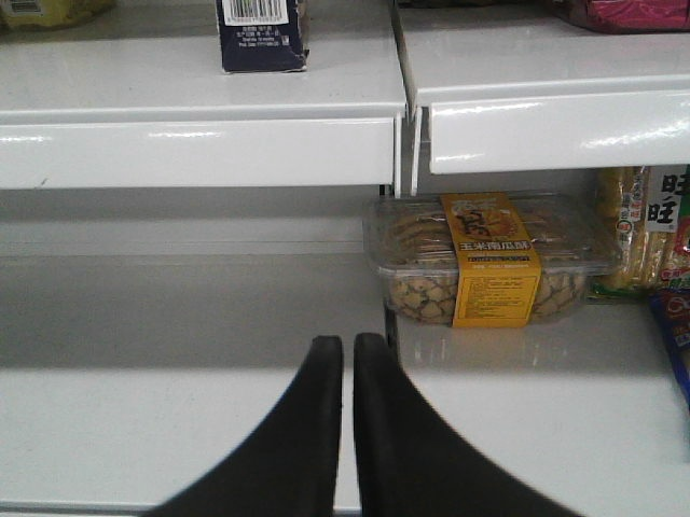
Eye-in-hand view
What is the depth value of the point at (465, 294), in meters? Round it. About 0.50 meters
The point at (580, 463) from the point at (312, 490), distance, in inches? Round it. About 16 inches
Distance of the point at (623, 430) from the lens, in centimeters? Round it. About 44 centimeters
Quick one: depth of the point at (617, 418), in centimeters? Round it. About 44 centimeters
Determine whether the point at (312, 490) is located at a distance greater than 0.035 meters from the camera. Yes
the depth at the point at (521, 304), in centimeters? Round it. About 51 centimeters
